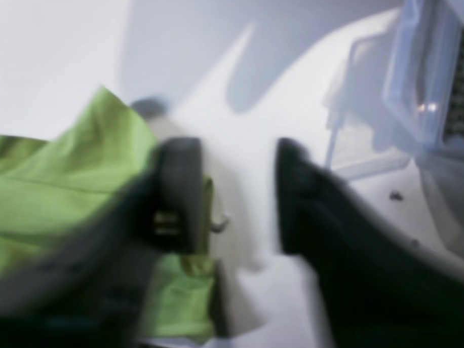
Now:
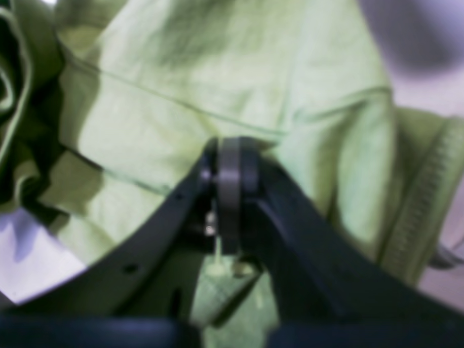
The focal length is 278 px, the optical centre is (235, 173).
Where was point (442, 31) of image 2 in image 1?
[162, 106]
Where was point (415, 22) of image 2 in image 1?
[153, 102]
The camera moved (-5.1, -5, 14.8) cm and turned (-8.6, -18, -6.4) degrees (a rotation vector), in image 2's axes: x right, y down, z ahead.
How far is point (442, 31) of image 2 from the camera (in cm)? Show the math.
Match in image 1: (162, 106)
Lens distortion: small
Corrected for the turn = (162, 106) rotated by (8.6, 18, 6.4) degrees = (260, 59)
Parallax in x = 260 − 442 = -182 px
Pixels from centre = 260 − 235 = 25 px
Depth = (focal length × move right − pixels from centre × move ahead) ÷ parallax = (278 × (-5.1) − 25 × 14.8) ÷ (-182) = (-1417.8 − 370) ÷ (-182) = -1787.8 ÷ (-182) = 9.8 cm
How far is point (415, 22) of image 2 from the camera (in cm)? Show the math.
Match in image 1: (153, 102)
Lens distortion: small
Corrected for the turn = (153, 102) rotated by (8.6, 18, 6.4) degrees = (252, 55)
Parallax in x = 252 − 415 = -163 px
Pixels from centre = 252 − 235 = 17 px
Depth = (focal length × move right − pixels from centre × move ahead) ÷ parallax = (278 × (-5.1) − 17 × 14.8) ÷ (-163) = (-1417.8 − 251.6) ÷ (-163) = -1669.4 ÷ (-163) = 10.2 cm
